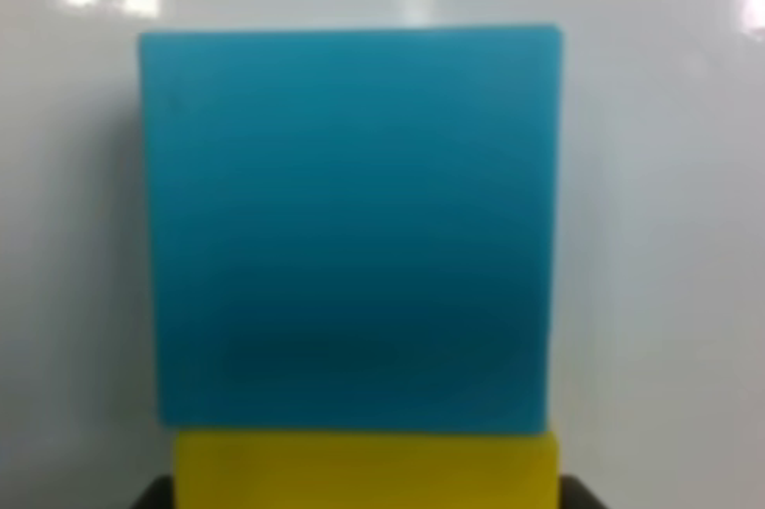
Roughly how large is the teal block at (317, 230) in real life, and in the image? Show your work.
True span ≈ 4.0 cm
Endpoints: (151, 230), (552, 230)
Apparent span = 552 - 151 = 401 px
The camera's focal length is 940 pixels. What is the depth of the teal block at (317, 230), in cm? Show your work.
Depth = focal length × true span / apparent span = 940 × 4.0 / 401 = 9.4 cm
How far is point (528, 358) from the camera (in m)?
0.095
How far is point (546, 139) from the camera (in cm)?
9.1
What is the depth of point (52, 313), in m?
0.139
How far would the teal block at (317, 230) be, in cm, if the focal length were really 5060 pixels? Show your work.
Depth = focal length × true span / apparent span = 5060 × 4.0 / 401 = 50.5 cm
